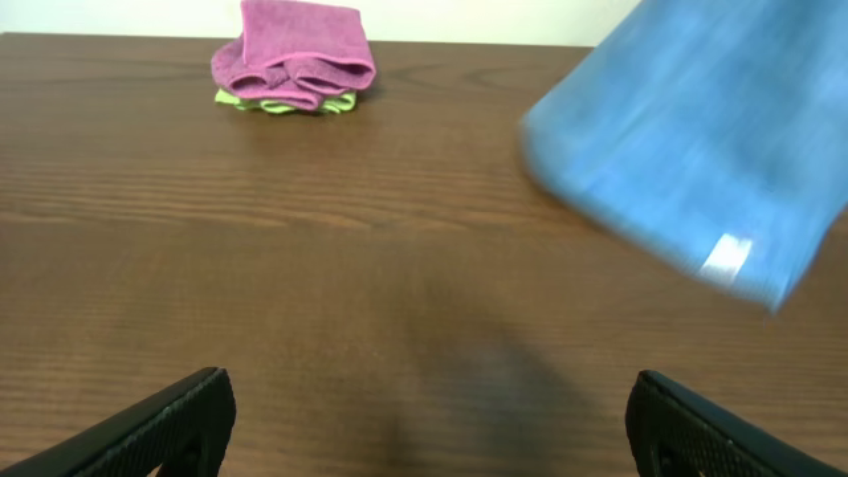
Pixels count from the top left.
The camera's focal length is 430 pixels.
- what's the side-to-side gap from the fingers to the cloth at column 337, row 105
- left by 89 mm
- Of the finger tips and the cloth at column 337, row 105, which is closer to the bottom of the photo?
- the finger tips
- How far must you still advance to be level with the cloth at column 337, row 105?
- 367 mm
